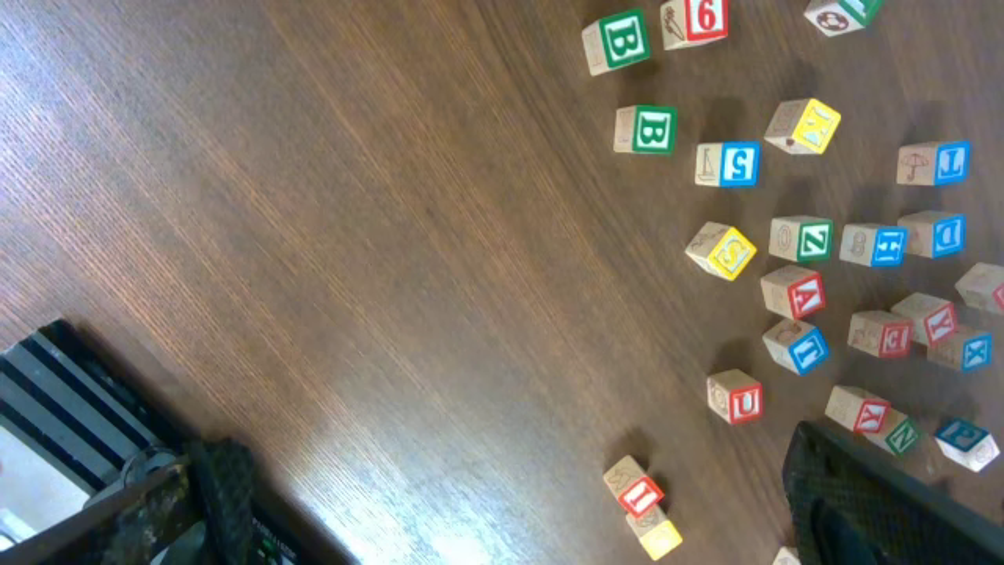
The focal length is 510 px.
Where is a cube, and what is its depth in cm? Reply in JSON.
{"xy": [719, 250], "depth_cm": 37.1}
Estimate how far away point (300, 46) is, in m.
0.312
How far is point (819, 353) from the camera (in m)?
0.411
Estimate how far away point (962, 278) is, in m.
0.459
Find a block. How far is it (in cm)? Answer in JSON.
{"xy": [807, 120], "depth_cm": 36.0}
